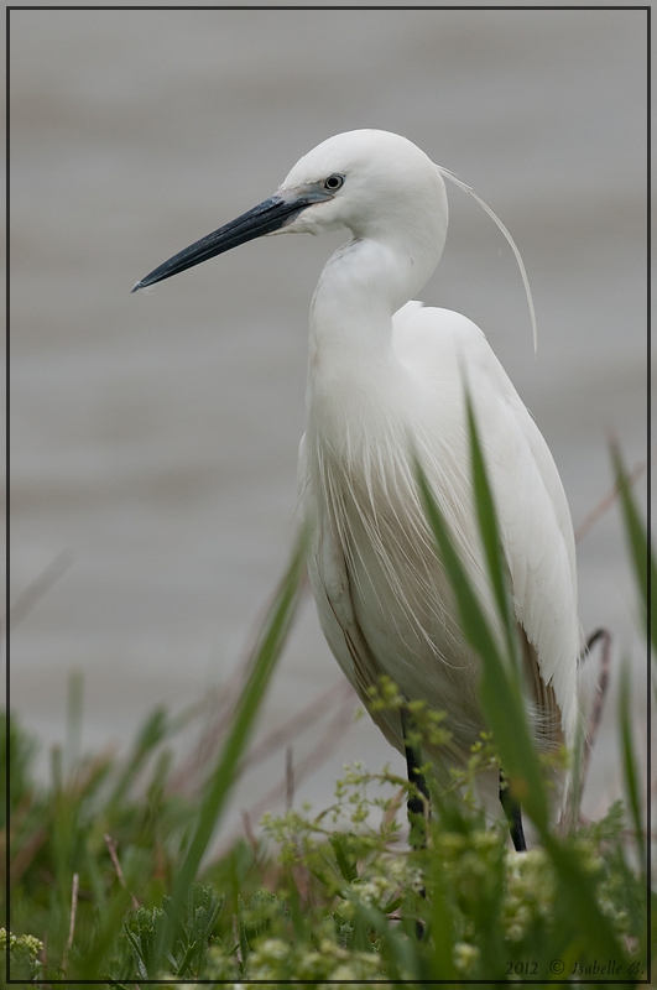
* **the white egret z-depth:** 79 cm
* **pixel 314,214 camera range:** 77 cm
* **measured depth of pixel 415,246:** 78 cm
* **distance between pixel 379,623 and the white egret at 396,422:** 11 cm
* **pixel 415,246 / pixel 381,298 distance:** 3 cm
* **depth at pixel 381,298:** 77 cm
